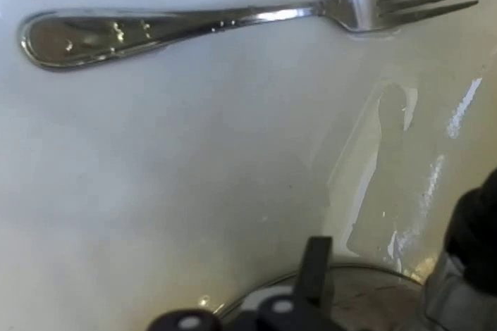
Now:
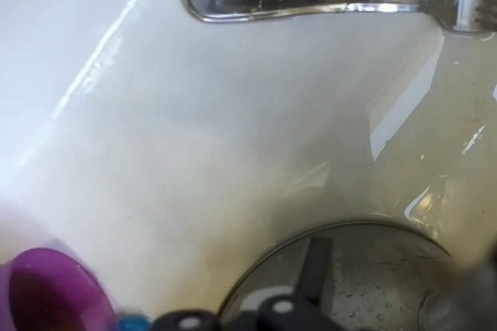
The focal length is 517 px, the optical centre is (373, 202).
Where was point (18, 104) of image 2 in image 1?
out of view
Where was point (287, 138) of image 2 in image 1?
[193, 189]
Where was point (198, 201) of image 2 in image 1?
[97, 289]
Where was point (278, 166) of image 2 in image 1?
[189, 225]
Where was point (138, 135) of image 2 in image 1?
out of view
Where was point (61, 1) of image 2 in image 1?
out of view
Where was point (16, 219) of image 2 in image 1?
out of view
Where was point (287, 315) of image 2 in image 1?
on the gripper
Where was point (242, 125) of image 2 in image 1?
[133, 184]
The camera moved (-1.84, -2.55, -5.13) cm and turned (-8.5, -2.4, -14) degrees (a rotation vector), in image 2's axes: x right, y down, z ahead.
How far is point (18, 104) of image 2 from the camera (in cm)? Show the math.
Same point in image 1: out of view, so can't triangulate
Estimated depth ≈ 24.8 cm
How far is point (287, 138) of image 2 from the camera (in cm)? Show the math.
Same point in image 1: (193, 189)
Lens distortion: small
Without the rotation = (193, 189) rotated by (8.5, 2.4, 14) degrees = (231, 72)
Parallax in y = 72 - 138 = -66 px
Pixels from centre = 72 - 202 = -130 px
Depth = (focal length × move down - pixels from centre × move ahead) / parallax = (517 × (-2.55) - (-130) × (-5.13)) / (-66) = (-1318.35 - 666.9) / (-66) = -1985.25 / (-66) = 30.1 cm
